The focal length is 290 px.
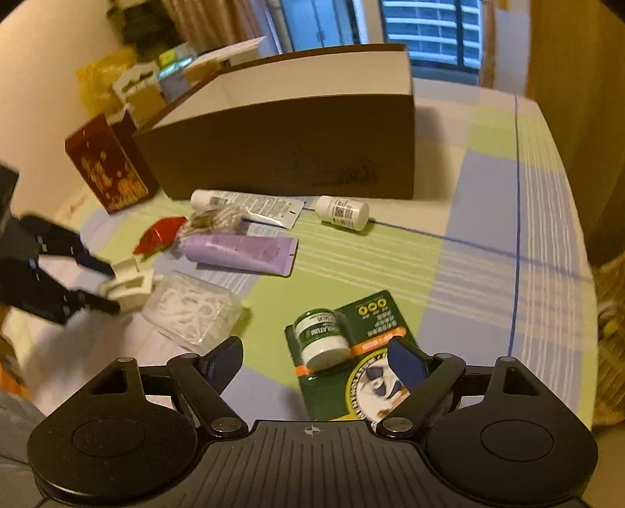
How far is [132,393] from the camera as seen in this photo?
0.061m

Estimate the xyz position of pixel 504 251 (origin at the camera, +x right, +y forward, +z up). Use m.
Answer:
(0.180, 0.229, 0.017)

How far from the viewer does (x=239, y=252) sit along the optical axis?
0.892ft

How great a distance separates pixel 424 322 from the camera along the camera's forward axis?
210 millimetres

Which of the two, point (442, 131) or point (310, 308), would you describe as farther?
point (442, 131)

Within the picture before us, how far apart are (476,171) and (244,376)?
333 mm

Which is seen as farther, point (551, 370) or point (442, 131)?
point (442, 131)

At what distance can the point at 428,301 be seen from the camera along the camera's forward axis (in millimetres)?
219

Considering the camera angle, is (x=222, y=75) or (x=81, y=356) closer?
(x=81, y=356)

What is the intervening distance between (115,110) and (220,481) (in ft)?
5.800

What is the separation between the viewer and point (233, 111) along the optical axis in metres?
0.250

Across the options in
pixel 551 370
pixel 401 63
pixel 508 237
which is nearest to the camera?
pixel 551 370

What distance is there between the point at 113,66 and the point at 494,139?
177.6 cm

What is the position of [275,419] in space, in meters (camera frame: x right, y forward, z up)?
(-0.025, 0.183, -0.104)

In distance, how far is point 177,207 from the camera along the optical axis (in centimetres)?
37.9

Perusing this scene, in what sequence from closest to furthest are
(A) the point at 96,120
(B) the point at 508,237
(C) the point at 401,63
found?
(B) the point at 508,237 < (A) the point at 96,120 < (C) the point at 401,63

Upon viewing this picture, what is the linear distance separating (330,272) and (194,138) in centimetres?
21.4

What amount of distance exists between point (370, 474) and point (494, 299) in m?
0.214

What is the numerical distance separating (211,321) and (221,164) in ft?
0.637

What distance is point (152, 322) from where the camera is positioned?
0.238 meters

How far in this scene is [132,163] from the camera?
360 mm

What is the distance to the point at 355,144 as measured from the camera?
257 millimetres

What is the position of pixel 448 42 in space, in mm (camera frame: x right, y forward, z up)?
(1384, 2027, 2285)
